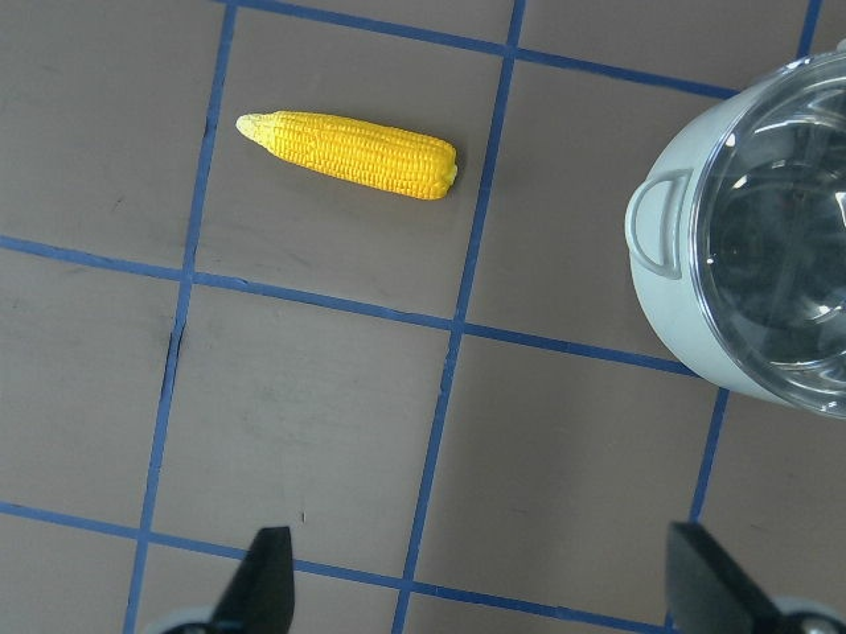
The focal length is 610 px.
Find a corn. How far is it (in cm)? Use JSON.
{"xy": [391, 159], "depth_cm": 48.1}
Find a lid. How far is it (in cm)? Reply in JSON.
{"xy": [768, 230], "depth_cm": 48.9}
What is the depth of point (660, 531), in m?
0.54
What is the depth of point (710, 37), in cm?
51.6
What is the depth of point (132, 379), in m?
0.54
